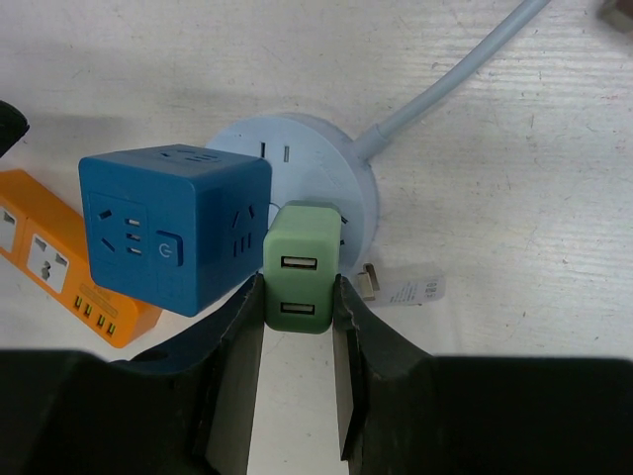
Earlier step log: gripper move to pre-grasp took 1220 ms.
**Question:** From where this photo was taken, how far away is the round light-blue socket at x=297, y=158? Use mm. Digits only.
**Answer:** 185

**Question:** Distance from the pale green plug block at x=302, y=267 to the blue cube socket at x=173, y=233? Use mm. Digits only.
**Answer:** 53

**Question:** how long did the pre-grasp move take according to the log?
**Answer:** The pre-grasp move took 1220 ms.

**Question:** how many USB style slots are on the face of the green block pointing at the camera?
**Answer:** There are two slots on that face.

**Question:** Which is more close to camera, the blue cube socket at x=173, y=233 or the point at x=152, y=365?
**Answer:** point at x=152, y=365

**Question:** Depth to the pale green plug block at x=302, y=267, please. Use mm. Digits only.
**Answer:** 134

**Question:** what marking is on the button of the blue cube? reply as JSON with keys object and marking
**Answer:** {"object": "blue cube button", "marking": "power symbol"}

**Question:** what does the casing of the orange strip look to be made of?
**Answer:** Hard plastic, by the look of it.

